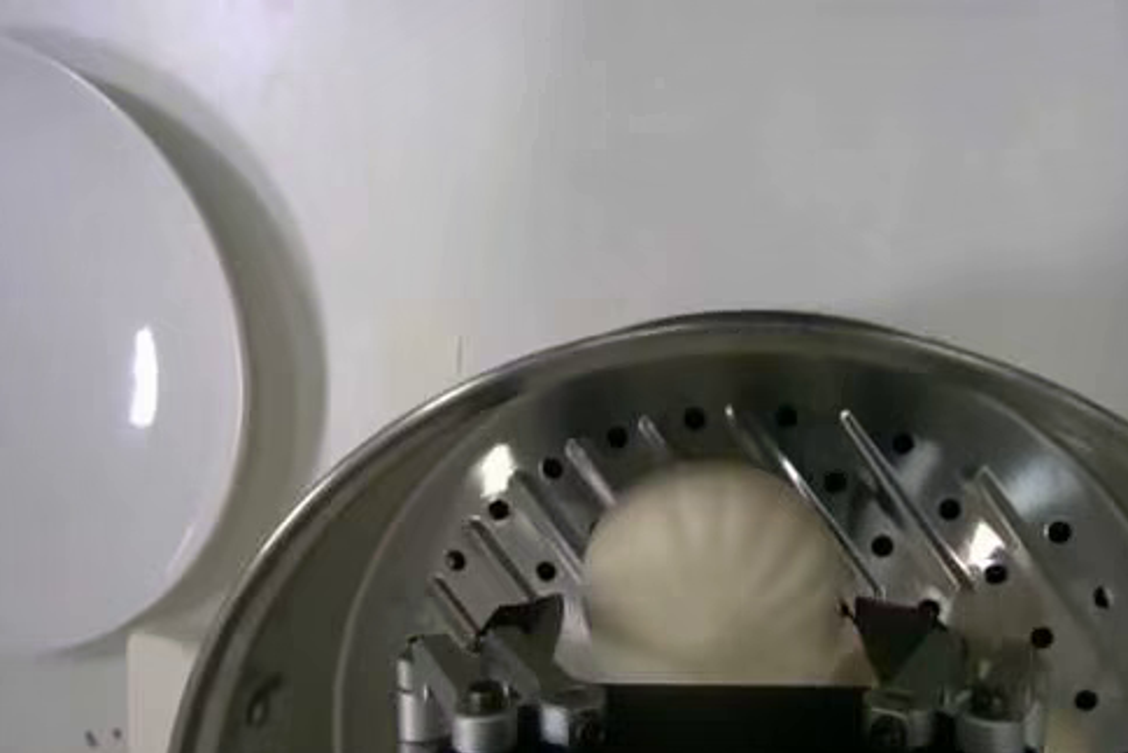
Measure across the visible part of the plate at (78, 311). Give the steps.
Physical span ≈ 29.8 cm
Opposite edges: (82, 80), (82, 639)
Span in pixels = 639 − 80 = 559 px
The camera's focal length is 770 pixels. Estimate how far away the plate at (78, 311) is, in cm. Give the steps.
Distance = focal length × physical span / span in pixels = 770 × 29.8 / 559 = 41.0 cm
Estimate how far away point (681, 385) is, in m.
0.230
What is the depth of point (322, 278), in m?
0.387
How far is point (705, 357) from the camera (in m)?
0.225
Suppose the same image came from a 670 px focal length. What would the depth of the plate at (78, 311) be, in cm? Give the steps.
Distance = focal length × physical span / span in pixels = 670 × 29.8 / 559 = 35.7 cm
